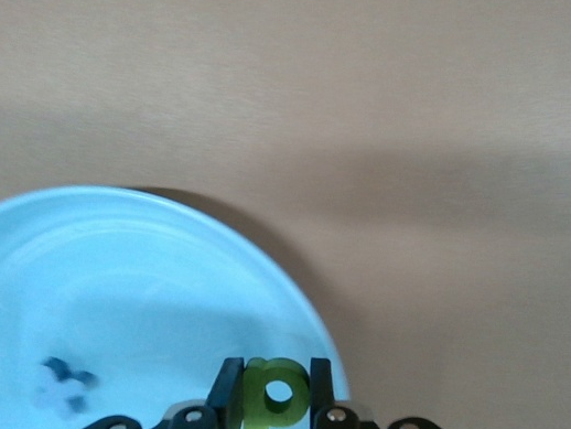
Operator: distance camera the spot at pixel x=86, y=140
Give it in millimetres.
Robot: 190 mm.
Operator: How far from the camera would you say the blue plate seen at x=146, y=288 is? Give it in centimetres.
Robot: 19.3 cm.
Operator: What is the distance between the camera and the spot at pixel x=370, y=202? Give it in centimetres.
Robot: 18.1 cm.
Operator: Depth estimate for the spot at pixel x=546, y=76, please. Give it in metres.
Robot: 0.168 m.
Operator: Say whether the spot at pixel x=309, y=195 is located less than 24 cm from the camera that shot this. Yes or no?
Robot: Yes.
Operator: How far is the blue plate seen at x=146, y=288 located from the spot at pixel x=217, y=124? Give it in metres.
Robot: 0.080 m.
